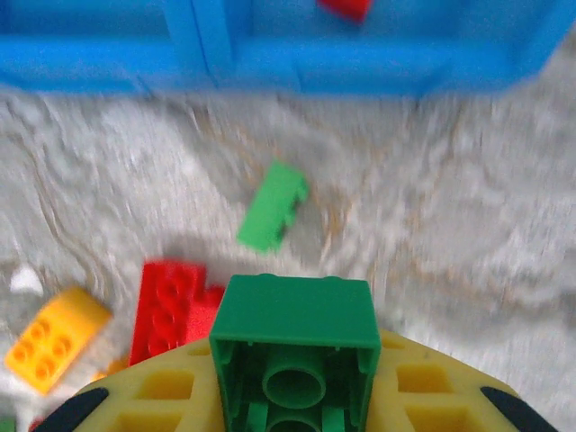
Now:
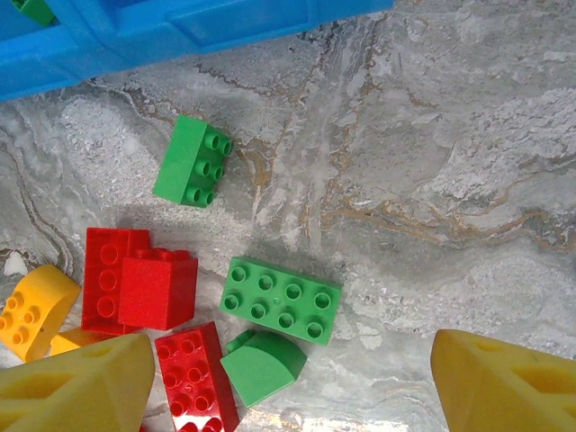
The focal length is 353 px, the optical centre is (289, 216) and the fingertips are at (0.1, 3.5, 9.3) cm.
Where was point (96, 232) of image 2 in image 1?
[155, 265]
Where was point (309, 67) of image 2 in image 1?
[395, 122]
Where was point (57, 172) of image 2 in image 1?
[90, 180]
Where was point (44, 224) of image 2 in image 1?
[69, 237]
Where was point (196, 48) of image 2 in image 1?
[300, 92]
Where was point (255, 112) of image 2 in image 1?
[334, 156]
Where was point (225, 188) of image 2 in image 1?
[293, 231]
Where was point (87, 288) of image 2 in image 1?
[138, 325]
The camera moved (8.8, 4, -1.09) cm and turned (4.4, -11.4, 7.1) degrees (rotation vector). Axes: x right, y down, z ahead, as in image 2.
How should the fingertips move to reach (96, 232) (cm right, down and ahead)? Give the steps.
Match in image 1: (155, 265)
Lens distortion: small
Without the rotation = (155, 265) rotated by (-4.4, 11.4, -7.1) degrees = (237, 301)
Parallax in x = 237 - 96 = 141 px
Pixels from centre = 237 - 289 = -52 px
Depth = (focal length * move right - pixels from centre * move ahead) / parallax = (353 * 8.8 - (-52) * (-1.09)) / 141 = (3106.4 - 56.68) / 141 = 3049.72 / 141 = 21.6 cm
Right of the camera = (x - centre x) * depth / focal length = (96 - 289) * 21.6 / 353 = -11.8 cm
Down from the camera = (y - centre y) * depth / focal length = (232 - 216) * 21.6 / 353 = 1.0 cm
From the fingertips = (right, down, depth) - fingertips = (-11.8, 1.0, 21.6) - (0.1, 3.5, 9.3) = (-11.9, -2.5, 12.3) cm
Is that point where the fingertips would close? no
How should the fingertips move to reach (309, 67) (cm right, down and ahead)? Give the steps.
Match in image 1: (395, 122)
Lens distortion: small
Without the rotation = (395, 122) rotated by (-4.4, 11.4, -7.1) degrees = (462, 127)
Parallax in x = 462 - 309 = 153 px
Pixels from centre = 462 - 289 = 173 px
Depth = (focal length * move right - pixels from centre * move ahead) / parallax = (353 * 8.8 - 173 * (-1.09)) / 153 = (3106.4 - (-188.57)) / 153 = 3294.97 / 153 = 21.5 cm
Right of the camera = (x - centre x) * depth / focal length = (309 - 289) * 21.5 / 353 = 1.2 cm
Down from the camera = (y - centre y) * depth / focal length = (67 - 216) * 21.5 / 353 = -9.1 cm
From the fingertips = (right, down, depth) - fingertips = (1.2, -9.1, 21.5) - (0.1, 3.5, 9.3) = (1.1, -12.6, 12.2) cm
Is that point where the fingertips would close? no
